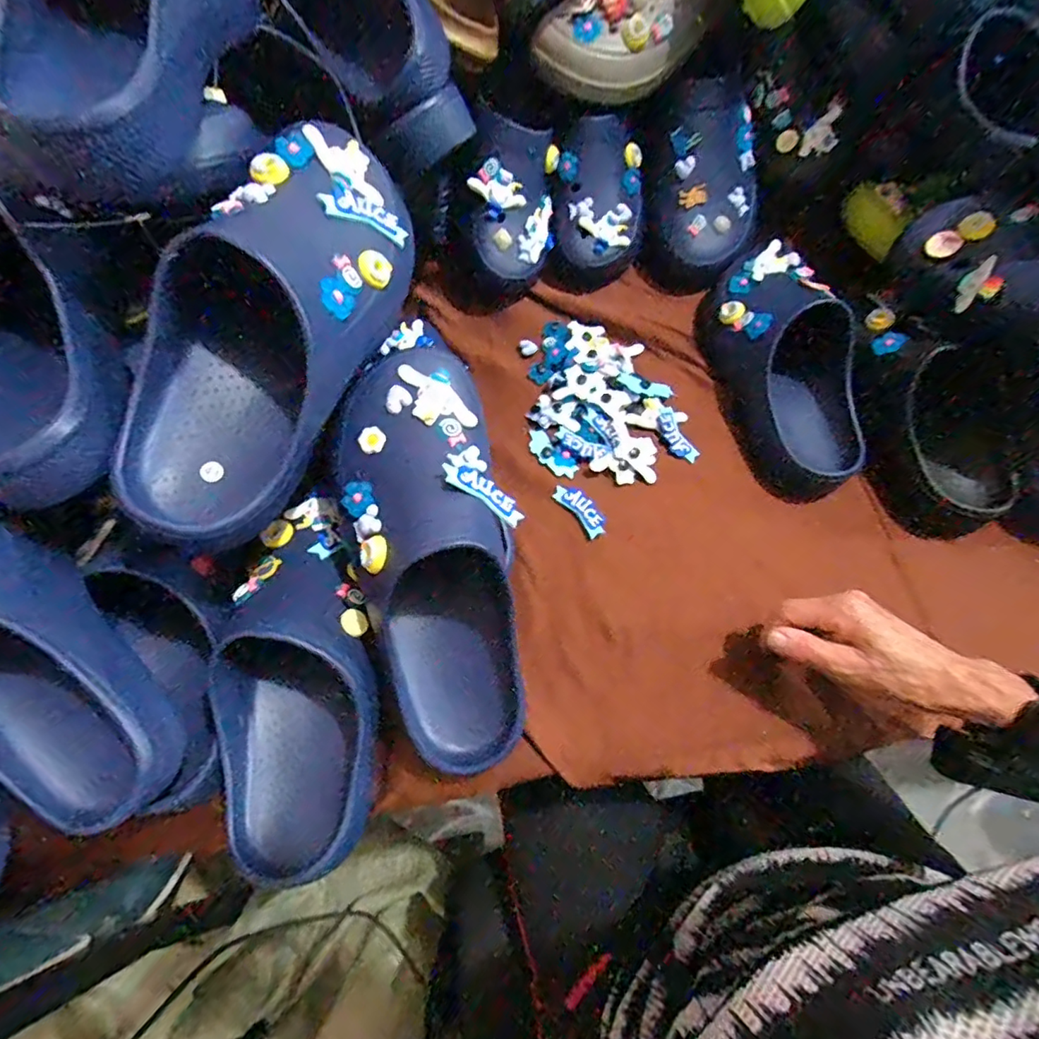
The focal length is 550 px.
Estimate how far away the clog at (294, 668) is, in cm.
40.6
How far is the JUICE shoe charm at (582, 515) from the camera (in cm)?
51.3
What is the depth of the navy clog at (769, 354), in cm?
53.6
